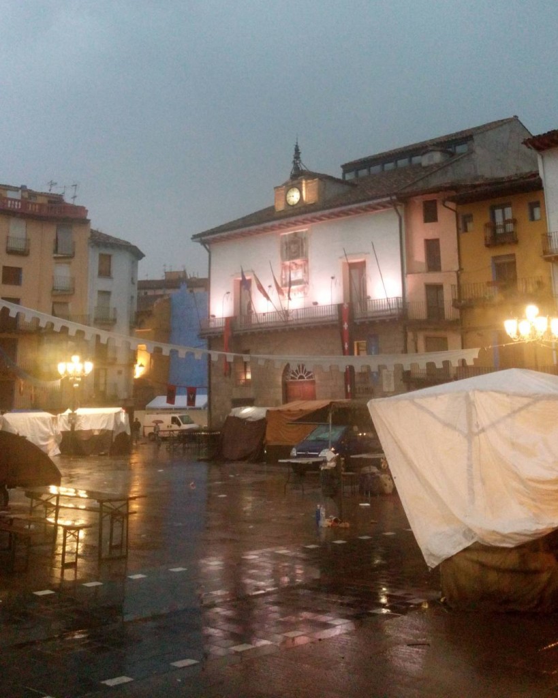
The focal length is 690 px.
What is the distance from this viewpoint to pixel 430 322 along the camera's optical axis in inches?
1287

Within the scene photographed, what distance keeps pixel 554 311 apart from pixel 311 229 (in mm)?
14240

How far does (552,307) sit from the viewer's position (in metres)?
28.8

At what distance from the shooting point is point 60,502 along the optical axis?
12836 millimetres

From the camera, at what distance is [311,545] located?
34.2 feet

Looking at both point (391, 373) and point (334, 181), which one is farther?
point (334, 181)

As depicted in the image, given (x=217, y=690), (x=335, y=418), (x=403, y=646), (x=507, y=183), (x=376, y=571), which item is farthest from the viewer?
(x=507, y=183)

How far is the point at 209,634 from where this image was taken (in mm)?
6016

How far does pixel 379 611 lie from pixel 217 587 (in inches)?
79.4

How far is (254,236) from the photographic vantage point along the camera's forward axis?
131ft

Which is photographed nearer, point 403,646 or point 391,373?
point 403,646

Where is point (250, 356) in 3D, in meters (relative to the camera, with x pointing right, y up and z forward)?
(-0.58, -0.15, 13.95)

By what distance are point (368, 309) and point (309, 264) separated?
4.85 metres

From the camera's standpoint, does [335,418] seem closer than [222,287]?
Yes

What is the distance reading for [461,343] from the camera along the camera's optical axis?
32.5 meters

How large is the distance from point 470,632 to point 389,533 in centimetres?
555

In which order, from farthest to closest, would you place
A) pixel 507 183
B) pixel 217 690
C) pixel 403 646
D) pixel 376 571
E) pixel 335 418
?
pixel 507 183
pixel 335 418
pixel 376 571
pixel 403 646
pixel 217 690

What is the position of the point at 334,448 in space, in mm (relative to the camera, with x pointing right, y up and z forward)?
(1664, -2989, 20672)

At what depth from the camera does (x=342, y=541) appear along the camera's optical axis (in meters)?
10.7

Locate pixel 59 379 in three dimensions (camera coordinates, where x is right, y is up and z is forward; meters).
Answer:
(-6.21, -0.86, 19.41)

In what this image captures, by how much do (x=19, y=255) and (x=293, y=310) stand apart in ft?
68.4

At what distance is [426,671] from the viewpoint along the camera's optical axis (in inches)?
199

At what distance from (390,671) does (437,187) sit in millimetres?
30365
